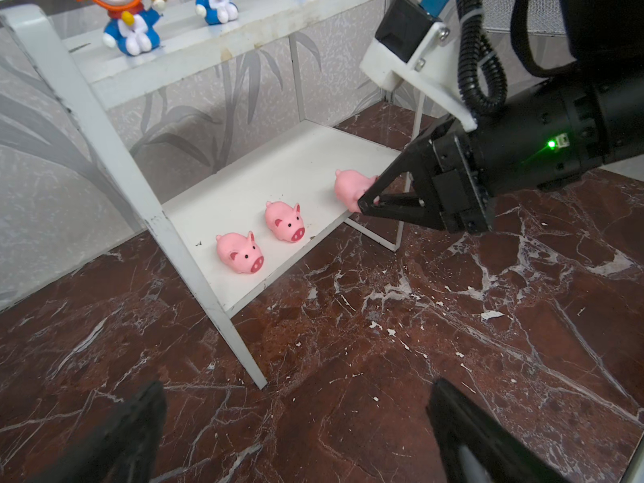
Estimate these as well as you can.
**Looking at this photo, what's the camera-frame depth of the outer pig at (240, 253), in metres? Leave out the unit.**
0.239

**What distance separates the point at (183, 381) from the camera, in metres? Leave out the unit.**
0.353

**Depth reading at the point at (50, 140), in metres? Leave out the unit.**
0.423

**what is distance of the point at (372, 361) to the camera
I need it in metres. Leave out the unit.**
0.354

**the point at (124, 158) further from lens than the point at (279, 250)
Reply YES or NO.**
NO.

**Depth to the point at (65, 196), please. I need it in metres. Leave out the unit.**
0.471

